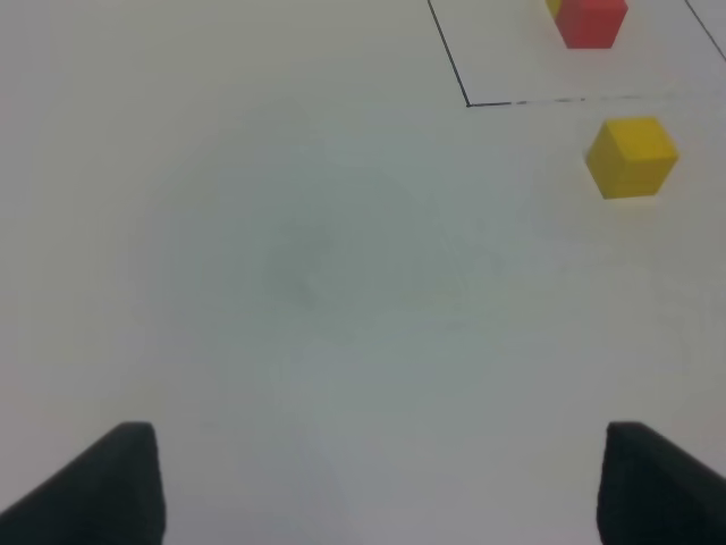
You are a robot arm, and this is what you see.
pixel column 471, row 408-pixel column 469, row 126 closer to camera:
pixel column 471, row 408
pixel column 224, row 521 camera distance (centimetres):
33
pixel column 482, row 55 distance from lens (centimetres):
58
